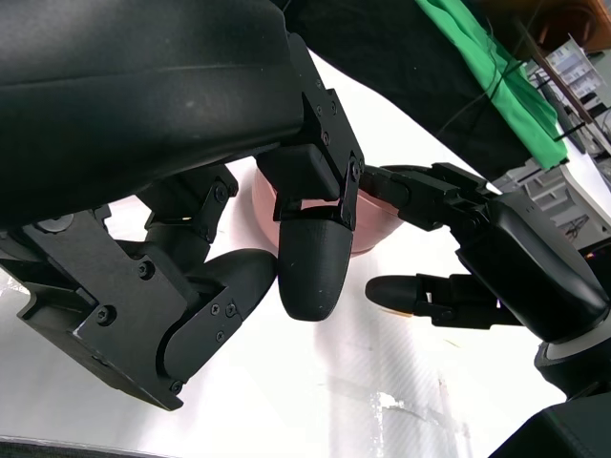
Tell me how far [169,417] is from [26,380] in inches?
2.80

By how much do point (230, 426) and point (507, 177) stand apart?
3.621ft

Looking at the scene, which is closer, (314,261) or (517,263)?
(314,261)

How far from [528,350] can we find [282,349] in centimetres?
40.2

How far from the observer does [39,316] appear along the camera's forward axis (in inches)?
3.27

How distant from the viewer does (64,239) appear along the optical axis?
7.0 centimetres

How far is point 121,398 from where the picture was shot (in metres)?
0.20

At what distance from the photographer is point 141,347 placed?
89mm

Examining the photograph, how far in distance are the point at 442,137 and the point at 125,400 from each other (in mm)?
969

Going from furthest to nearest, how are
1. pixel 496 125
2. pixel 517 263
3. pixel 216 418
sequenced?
pixel 496 125 > pixel 216 418 > pixel 517 263

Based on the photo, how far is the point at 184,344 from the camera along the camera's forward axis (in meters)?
0.10

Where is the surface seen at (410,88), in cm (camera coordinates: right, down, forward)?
(23.0, -32.7, 87.3)

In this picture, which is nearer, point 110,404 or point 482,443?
point 110,404

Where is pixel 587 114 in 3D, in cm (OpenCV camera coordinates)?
(74.0, -30.8, 100.1)

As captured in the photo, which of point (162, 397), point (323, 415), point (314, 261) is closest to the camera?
point (162, 397)

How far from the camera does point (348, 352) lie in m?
0.31

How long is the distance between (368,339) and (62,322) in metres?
0.28

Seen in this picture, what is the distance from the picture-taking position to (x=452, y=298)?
0.24m

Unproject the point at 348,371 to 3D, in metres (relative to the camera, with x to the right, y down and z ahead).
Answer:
(0.030, 0.112, 0.297)

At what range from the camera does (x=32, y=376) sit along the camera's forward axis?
0.18m

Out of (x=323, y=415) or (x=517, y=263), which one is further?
(x=323, y=415)

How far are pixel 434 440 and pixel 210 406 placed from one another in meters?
0.21

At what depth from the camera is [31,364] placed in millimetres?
180
